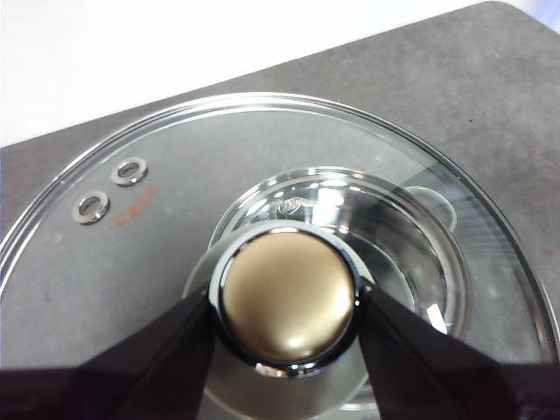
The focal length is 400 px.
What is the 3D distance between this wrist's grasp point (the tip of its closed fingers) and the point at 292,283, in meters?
0.026

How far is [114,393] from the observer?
0.065 metres

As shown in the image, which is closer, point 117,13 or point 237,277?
point 237,277

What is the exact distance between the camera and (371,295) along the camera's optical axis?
4.45 inches

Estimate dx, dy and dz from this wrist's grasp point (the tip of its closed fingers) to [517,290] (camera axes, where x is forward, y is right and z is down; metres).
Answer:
(0.052, 0.107, 0.010)

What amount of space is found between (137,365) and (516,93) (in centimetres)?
82.3

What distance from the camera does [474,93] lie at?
2.371 feet

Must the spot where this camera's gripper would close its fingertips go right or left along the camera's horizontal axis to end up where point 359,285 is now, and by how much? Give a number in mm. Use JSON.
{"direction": "right", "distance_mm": 21}

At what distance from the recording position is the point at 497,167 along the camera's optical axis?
619 mm

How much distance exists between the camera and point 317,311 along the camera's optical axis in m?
0.105

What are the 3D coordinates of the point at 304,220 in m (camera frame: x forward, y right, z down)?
(0.225, 0.010, 0.005)

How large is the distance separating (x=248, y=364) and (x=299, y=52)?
760 mm

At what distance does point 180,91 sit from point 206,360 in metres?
0.667

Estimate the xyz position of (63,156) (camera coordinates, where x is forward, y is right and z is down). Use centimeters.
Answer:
(61.4, -34.2, -8.4)

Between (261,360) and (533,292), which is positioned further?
(533,292)

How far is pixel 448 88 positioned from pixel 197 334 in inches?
29.46

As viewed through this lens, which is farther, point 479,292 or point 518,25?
point 518,25

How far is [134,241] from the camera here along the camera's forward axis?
485mm

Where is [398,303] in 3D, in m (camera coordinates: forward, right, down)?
(0.108, 0.030, 0.025)

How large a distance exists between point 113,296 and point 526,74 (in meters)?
0.808

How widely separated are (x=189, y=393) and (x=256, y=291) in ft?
0.097

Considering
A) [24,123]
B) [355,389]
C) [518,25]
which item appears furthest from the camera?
[518,25]

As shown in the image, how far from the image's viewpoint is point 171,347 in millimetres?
88

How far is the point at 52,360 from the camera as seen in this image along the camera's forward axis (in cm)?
45.3

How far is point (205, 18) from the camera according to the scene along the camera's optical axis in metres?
0.629

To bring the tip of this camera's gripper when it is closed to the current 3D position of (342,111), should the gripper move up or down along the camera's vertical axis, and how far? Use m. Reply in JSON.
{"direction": "up", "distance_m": 0.083}

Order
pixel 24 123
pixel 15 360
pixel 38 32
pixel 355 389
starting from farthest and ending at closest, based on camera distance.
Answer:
pixel 24 123 → pixel 38 32 → pixel 15 360 → pixel 355 389
